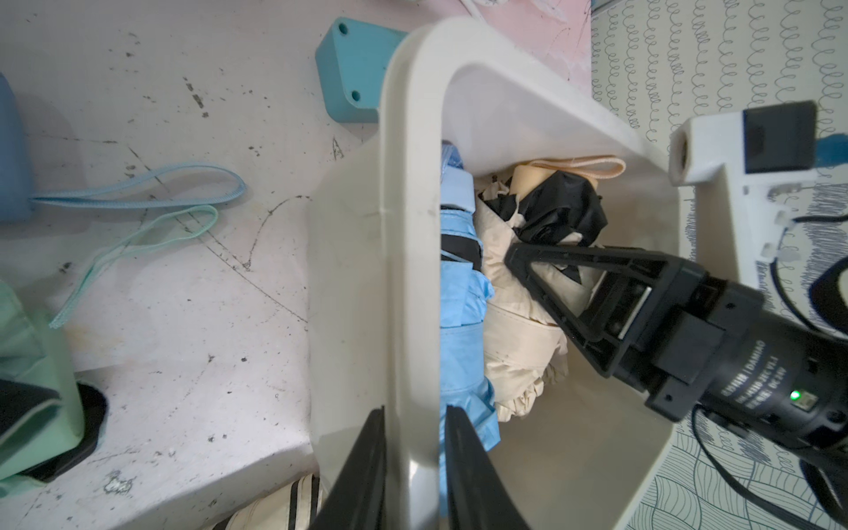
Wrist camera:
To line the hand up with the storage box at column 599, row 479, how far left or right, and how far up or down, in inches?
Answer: 4.6 inches to the right and 4.7 inches down.
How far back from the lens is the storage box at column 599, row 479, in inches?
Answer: 7.6 inches.
